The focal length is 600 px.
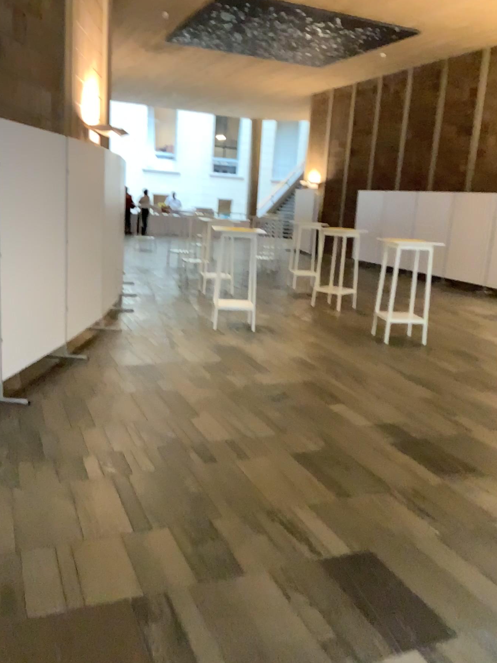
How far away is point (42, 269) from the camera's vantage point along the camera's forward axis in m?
4.79

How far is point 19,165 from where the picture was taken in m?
4.28

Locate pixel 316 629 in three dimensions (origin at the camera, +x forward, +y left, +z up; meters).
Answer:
(2.22, -0.25, -1.10)

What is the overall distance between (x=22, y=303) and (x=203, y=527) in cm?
247

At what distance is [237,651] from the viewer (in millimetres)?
2097

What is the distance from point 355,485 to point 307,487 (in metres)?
0.29

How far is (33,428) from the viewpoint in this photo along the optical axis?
12.8ft

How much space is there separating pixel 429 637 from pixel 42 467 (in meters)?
2.18

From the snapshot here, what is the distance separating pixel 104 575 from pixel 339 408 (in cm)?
260

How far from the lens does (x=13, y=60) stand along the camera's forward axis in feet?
15.2

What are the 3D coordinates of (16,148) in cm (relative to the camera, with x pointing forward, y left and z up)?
(422, 161, 127)

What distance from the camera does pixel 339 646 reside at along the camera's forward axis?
2.14 meters

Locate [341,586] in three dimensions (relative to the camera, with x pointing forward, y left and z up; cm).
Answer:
(248, -39, -105)

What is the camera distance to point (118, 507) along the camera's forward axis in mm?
2988

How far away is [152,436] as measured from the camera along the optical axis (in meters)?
3.91

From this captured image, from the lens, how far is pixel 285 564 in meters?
2.61

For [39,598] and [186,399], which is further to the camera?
[186,399]

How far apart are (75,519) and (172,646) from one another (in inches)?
38.1

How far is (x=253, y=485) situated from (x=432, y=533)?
3.18 feet

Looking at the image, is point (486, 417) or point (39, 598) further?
point (486, 417)
